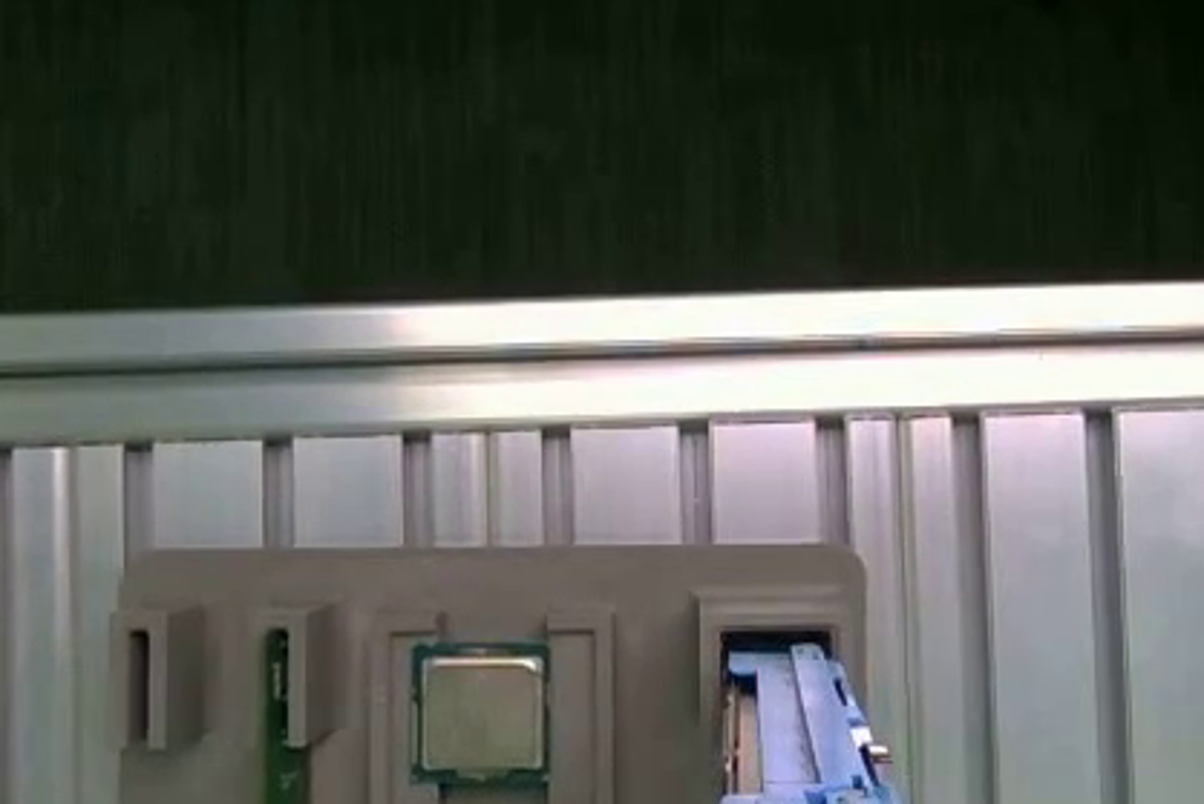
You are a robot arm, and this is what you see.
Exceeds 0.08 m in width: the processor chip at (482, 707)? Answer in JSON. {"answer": false}
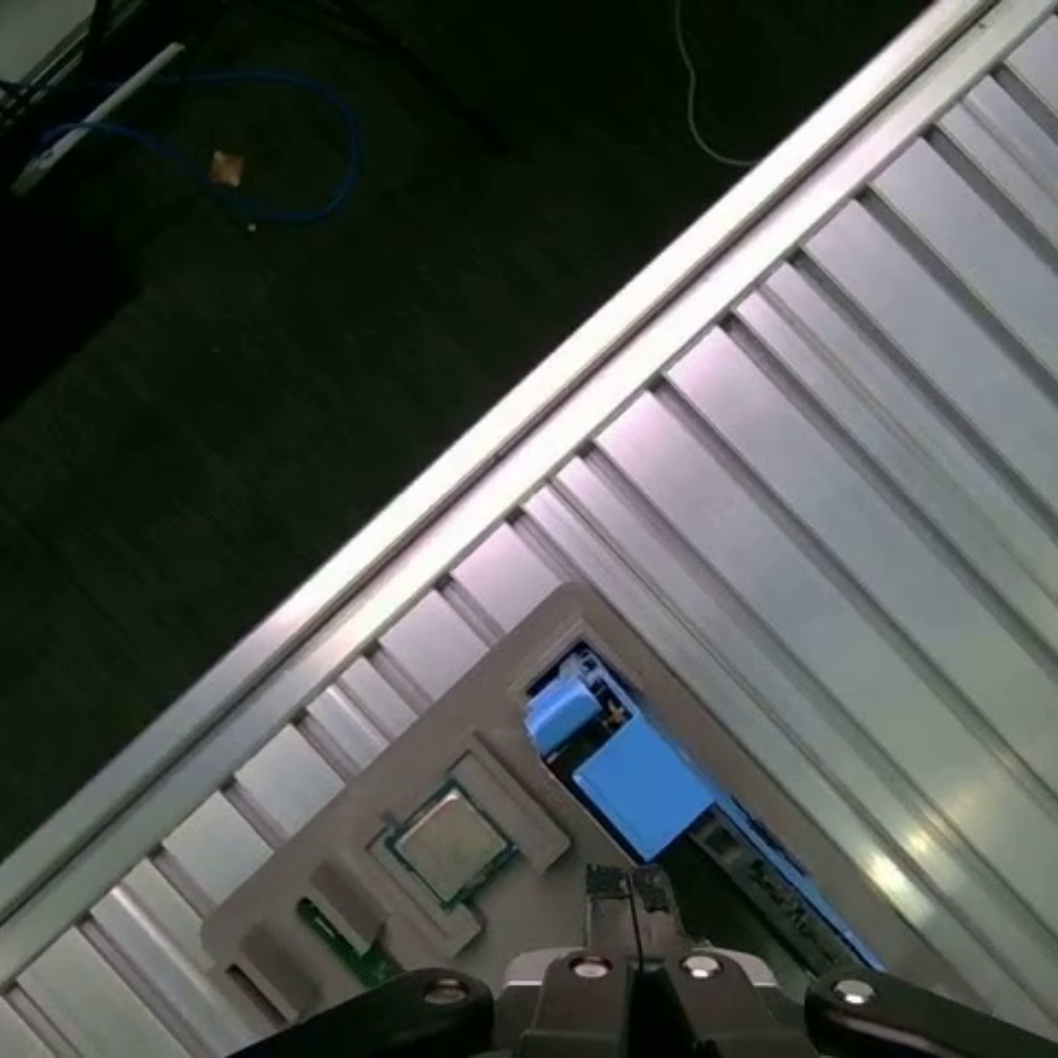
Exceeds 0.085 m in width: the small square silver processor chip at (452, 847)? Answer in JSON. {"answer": false}
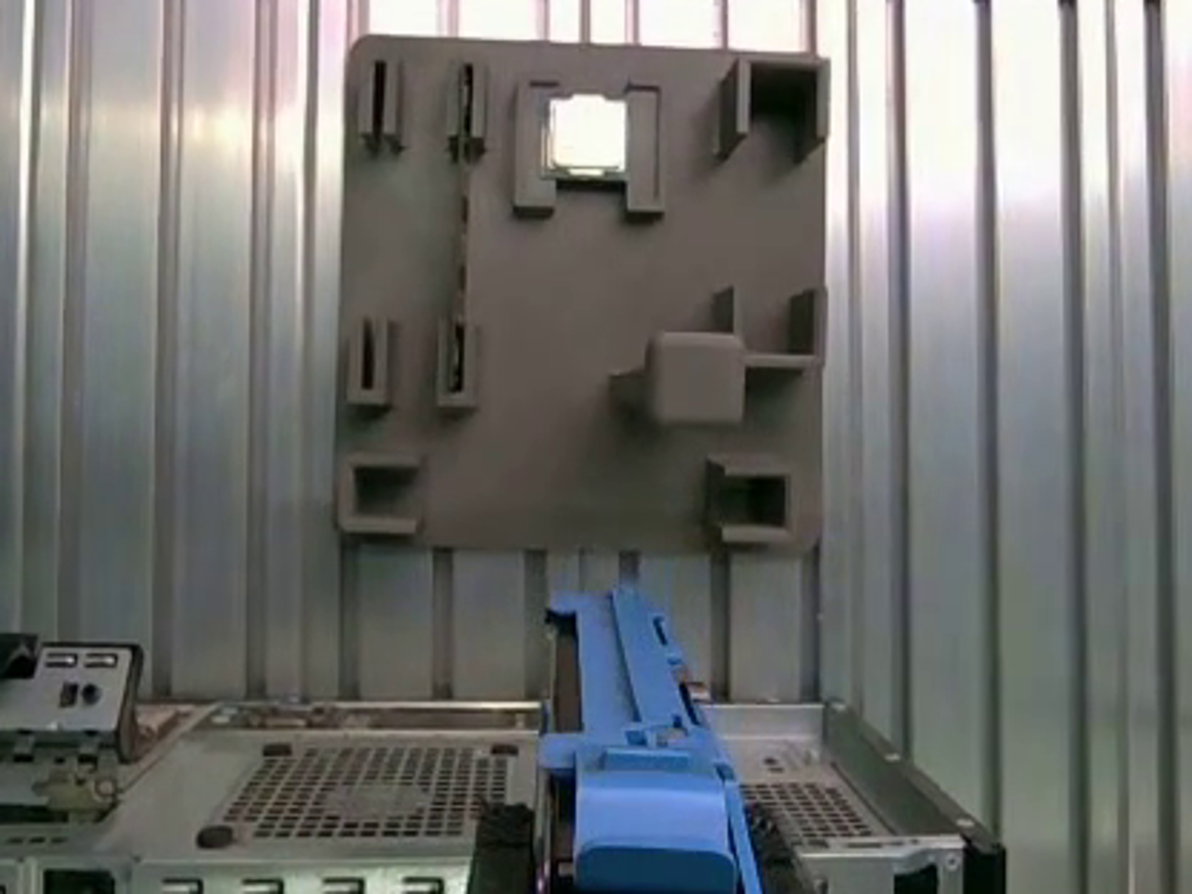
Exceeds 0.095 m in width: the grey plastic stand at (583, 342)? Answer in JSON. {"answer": true}
